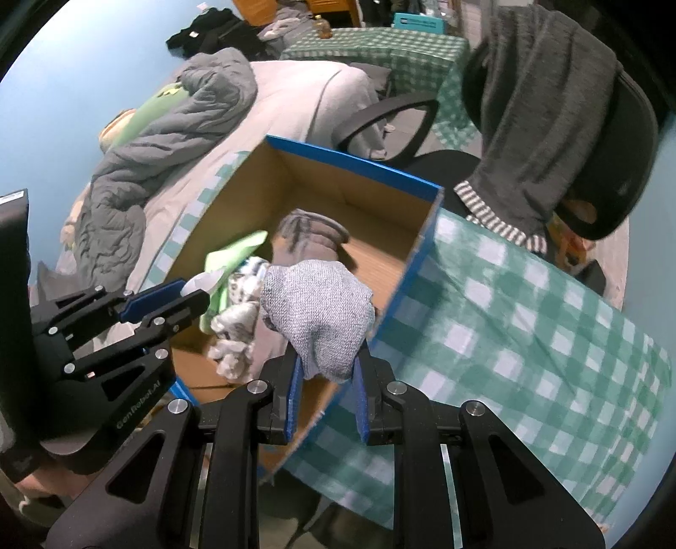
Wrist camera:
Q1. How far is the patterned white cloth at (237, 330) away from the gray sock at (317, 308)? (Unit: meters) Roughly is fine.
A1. approx 0.20 meters

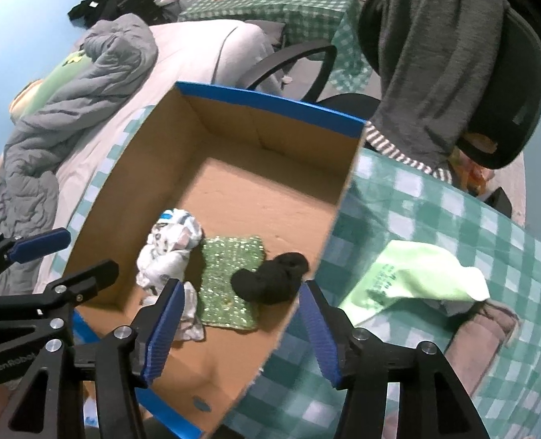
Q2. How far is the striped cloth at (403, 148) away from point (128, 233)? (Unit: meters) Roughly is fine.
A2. approx 0.58 meters

